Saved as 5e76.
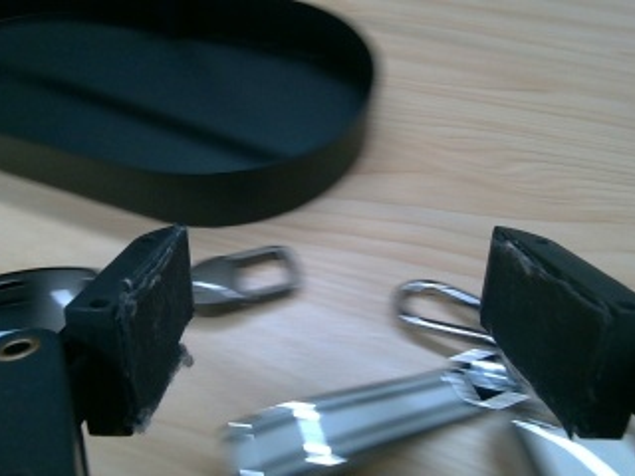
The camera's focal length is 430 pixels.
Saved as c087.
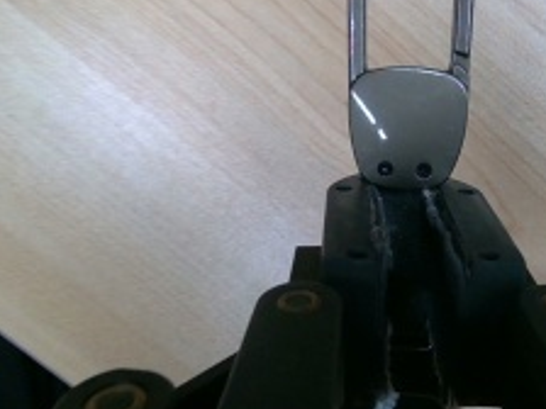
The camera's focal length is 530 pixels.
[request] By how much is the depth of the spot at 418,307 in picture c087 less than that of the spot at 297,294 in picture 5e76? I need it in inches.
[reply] 2.9
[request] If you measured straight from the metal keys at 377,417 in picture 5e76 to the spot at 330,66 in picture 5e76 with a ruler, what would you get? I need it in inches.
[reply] 7.9
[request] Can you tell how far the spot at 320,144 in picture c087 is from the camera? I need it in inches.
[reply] 6.3
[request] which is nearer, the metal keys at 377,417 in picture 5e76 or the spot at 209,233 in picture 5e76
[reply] metal keys at 377,417 in picture 5e76
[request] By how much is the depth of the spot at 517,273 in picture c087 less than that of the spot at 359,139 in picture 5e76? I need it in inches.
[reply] 5.1
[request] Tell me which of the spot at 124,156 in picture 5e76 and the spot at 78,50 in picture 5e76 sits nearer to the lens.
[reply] spot at 124,156 in picture 5e76
